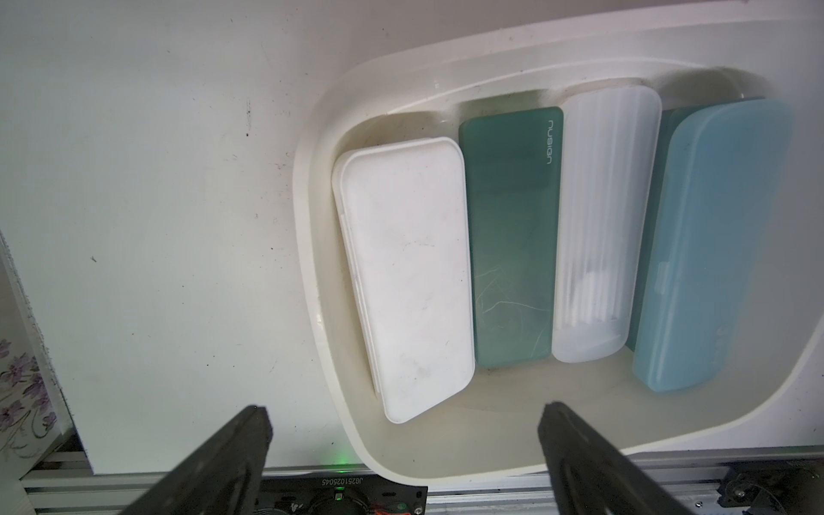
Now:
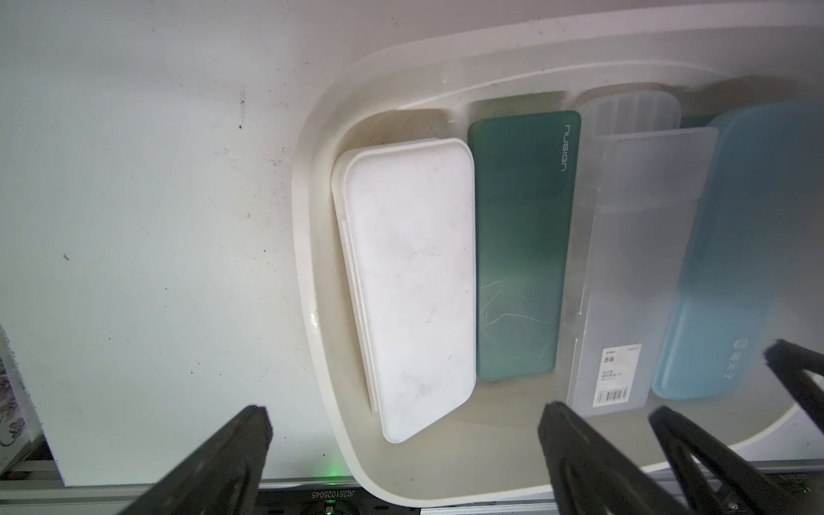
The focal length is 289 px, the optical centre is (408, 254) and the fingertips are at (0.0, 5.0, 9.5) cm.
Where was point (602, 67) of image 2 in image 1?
[578, 65]
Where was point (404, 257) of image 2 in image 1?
[399, 247]
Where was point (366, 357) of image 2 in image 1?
[367, 341]
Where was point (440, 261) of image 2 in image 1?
[434, 251]
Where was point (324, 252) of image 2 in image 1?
[325, 246]
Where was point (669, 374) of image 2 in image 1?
[663, 368]
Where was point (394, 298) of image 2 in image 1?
[391, 286]
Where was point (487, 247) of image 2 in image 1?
[479, 238]
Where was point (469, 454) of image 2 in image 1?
[470, 437]
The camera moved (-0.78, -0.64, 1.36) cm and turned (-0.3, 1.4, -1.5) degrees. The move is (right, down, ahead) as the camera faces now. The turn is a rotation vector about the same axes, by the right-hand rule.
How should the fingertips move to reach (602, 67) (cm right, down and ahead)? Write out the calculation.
In image 1: (578, 65)
Lens distortion: small
Corrected for the turn = (578, 65) rotated by (0.3, -1.4, 1.5) degrees = (574, 70)
Disparity in x = 574 - 602 = -28 px
Pixels from centre = 574 - 408 = 166 px
Depth = (focal length · move right - pixels from centre · move ahead) / disparity = (289 · (-0.78) - 166 · 1.36) / (-28) = (-225.42 - 225.76) / (-28) = -451.18 / (-28) = 16.1 cm
Right of the camera ≈ 10.8 cm
Down from the camera ≈ -9.8 cm
From the fingertips = (right, down, depth) - fingertips = (10.8, -9.8, 16.1) - (0.0, 5.0, 9.5) = (10.8, -14.8, 6.6) cm
Between the fingers? no
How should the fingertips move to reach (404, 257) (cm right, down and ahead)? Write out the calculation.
In image 1: (399, 247)
Lens distortion: small
Corrected for the turn = (399, 247) rotated by (0.3, -1.4, 1.5) degrees = (392, 245)
Disparity in x = 392 - 404 = -12 px
Pixels from centre = 392 - 408 = -16 px
Depth = (focal length · move right - pixels from centre · move ahead) / disparity = (289 · (-0.78) - (-16) · 1.36) / (-12) = (-225.42 - (-21.76)) / (-12) = -203.66 / (-12) = 17.0 cm
Right of the camera = (x - centre x) · depth / focal length = (404 - 408) · 17.0 / 289 = -0.2 cm
Down from the camera = (y - centre y) · depth / focal length = (257 - 254) · 17.0 / 289 = 0.2 cm
From the fingertips = (right, down, depth) - fingertips = (-0.2, 0.2, 17.0) - (0.0, 5.0, 9.5) = (-0.2, -4.8, 7.5) cm
Between the fingers? no
